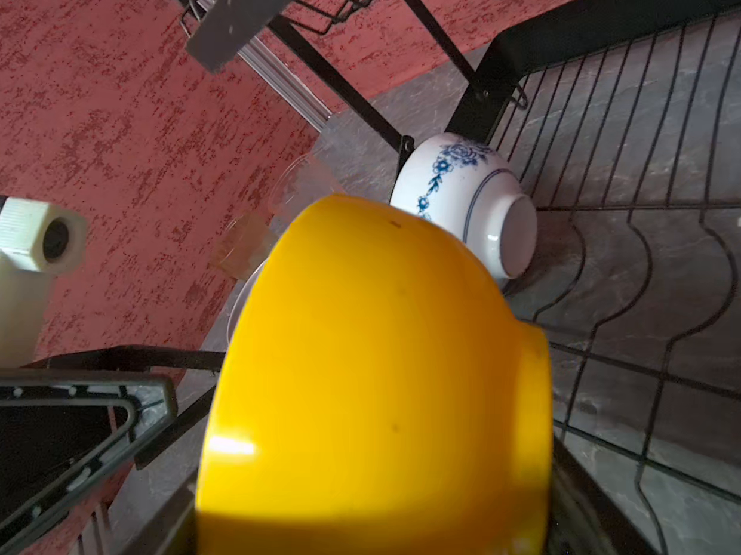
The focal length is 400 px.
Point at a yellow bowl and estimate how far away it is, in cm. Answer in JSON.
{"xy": [372, 482], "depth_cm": 6.8}
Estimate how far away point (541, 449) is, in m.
0.078
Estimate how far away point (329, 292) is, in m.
0.078
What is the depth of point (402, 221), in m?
0.096
